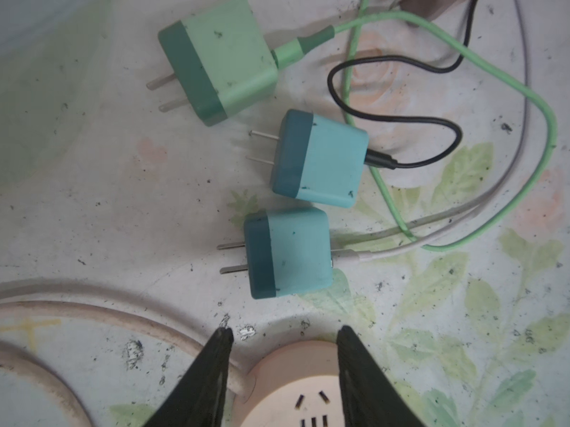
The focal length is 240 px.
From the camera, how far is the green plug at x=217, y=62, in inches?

roughly 4.3 inches

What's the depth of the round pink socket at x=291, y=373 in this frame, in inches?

roughly 5.5 inches

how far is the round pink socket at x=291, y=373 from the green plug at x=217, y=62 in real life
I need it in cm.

roughly 15.6 centimeters

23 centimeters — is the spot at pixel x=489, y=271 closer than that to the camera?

yes

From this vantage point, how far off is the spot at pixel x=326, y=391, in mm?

roughly 136 millimeters

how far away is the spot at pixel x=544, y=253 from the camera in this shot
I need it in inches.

roughly 6.8 inches

